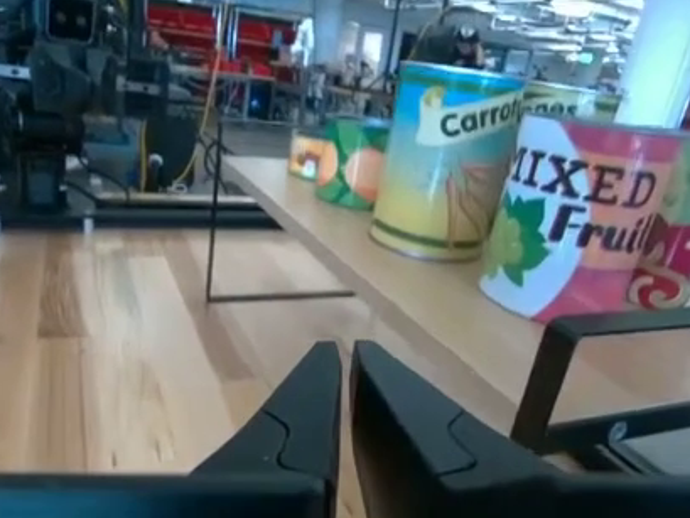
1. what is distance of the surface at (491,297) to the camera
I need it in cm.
26.0 centimetres.
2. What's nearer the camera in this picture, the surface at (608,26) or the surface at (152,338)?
The surface at (152,338).
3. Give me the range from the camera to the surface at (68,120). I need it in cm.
62.6 centimetres.
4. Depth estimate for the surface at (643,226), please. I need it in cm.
23.8 centimetres.
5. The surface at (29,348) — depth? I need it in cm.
40.8 centimetres.
